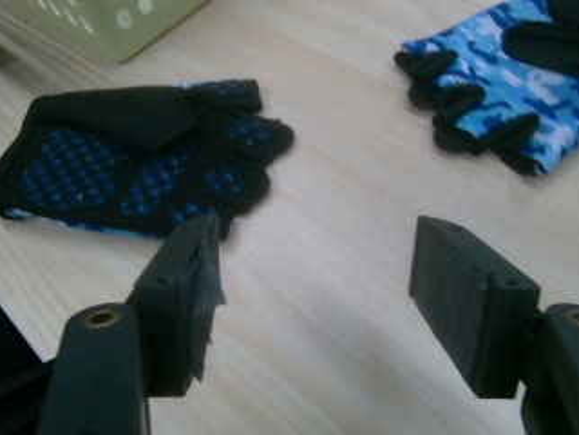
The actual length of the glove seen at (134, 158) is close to 4.8 in.
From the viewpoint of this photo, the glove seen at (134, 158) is 6.8 in away.
